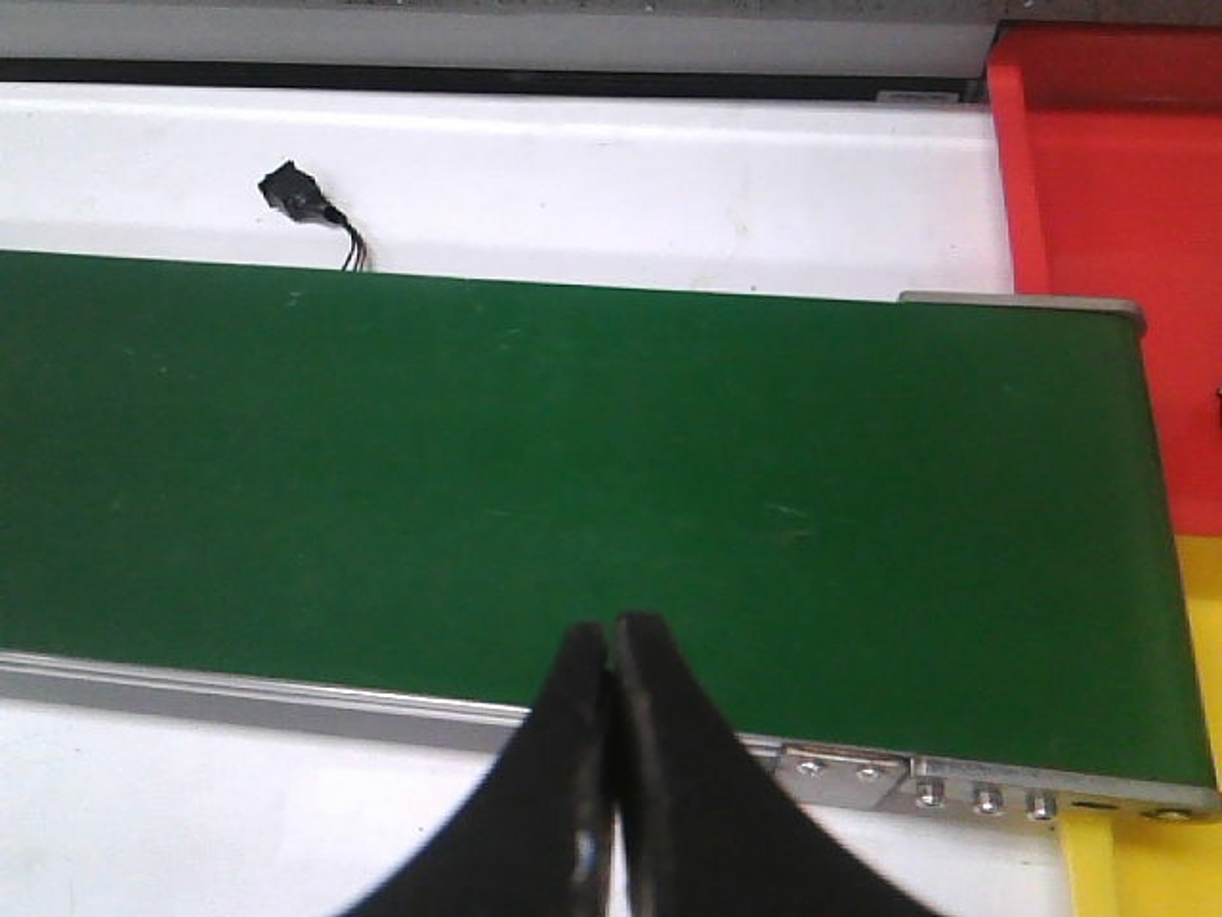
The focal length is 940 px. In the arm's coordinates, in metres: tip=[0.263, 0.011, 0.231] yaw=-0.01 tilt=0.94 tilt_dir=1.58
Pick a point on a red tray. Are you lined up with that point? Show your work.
Red tray: pixel (1104, 113)
Spot straight below the gripper: (647, 882)
Offset right in the image ≈ 0.221 m
Offset up in the image ≈ 0.325 m
Image right, in the arm's axes = (cos(yaw), sin(yaw)) = (cos(-0.01), sin(-0.01)) = (1.000, -0.010)
Image up, in the arm's axes = (-sin(yaw), cos(yaw)) = (0.010, 1.000)
Move = offset right · image right + offset up · image up = 0.221 · (1.000, -0.010) + 0.325 · (0.010, 1.000) = (0.224, 0.323) m
Target = tip + move = (0.263, 0.011) + (0.224, 0.323) = (0.487, 0.334) m
Distance to move = √(0.224² + 0.323²) = 0.393 m
Lined up (within 0.02 m)? 0.393 ≥ 0.02, so no
